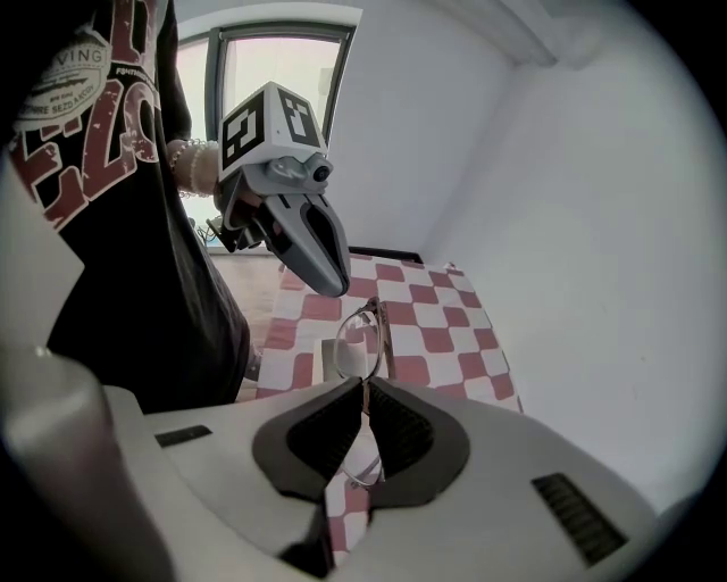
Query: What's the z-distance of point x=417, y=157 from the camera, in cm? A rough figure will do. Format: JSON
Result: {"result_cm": 100}
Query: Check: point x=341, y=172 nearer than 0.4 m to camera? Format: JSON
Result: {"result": false}
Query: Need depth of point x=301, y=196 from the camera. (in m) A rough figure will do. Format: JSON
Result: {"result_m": 0.15}
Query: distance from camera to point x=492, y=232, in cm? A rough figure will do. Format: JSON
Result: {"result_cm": 95}
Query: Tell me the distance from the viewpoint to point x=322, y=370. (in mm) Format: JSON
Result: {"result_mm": 273}
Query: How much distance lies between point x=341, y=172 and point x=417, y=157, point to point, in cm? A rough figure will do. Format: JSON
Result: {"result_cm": 55}
